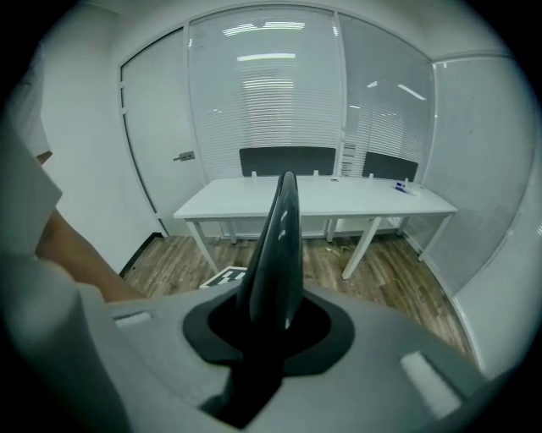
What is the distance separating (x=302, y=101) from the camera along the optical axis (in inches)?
29.78

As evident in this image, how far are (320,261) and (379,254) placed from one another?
29.06 inches

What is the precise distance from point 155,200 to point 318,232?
2068mm

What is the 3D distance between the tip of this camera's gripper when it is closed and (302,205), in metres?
0.568

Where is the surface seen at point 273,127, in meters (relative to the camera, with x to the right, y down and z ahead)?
(-0.001, -0.688, 0.872)

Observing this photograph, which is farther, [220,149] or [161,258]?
[161,258]

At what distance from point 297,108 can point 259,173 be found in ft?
1.985

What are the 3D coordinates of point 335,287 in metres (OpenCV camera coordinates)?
(0.538, 0.616, 0.948)

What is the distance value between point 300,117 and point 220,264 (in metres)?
1.511

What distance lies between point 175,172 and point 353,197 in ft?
5.155

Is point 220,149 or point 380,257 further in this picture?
point 380,257

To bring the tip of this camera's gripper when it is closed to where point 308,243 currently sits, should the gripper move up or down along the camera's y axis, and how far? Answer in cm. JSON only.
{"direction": "down", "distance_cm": 26.9}

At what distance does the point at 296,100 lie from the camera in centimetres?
75.2

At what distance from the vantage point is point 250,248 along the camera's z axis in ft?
4.566

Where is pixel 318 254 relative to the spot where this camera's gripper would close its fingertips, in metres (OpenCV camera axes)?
(0.477, 0.352, 1.162)

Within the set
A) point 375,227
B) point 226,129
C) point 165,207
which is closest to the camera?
point 375,227

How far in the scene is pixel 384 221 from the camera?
4.563 ft

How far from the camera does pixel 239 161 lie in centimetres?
102.3

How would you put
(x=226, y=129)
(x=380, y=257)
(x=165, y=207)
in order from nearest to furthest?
1. (x=226, y=129)
2. (x=380, y=257)
3. (x=165, y=207)

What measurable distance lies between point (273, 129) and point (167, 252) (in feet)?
5.970

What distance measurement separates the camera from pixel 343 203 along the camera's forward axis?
0.651 meters

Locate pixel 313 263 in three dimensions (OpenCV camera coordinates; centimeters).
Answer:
(39.9, 47.2, 118.0)

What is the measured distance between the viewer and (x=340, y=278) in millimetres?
1008

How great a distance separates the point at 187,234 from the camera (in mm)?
1548

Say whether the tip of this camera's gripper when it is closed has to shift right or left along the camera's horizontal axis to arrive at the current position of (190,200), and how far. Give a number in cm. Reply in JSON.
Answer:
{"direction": "left", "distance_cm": 55.4}

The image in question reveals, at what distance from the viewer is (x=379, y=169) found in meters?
0.962
